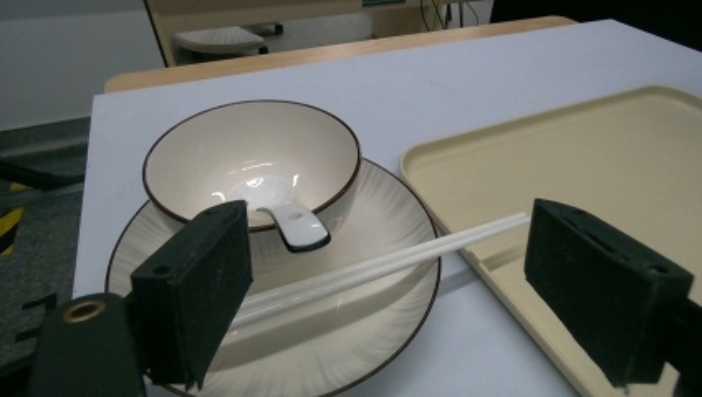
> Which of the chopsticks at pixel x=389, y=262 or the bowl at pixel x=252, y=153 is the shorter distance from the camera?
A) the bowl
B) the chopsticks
B) the chopsticks
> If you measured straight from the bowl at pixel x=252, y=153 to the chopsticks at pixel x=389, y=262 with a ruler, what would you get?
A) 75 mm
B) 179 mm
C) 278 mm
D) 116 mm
D) 116 mm
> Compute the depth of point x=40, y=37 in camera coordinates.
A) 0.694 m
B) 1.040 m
B) 1.040 m
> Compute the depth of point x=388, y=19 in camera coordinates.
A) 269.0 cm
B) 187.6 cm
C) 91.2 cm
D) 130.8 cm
B) 187.6 cm
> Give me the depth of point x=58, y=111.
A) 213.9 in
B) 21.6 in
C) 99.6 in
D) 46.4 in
D) 46.4 in
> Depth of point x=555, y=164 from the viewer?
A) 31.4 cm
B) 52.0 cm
A) 31.4 cm
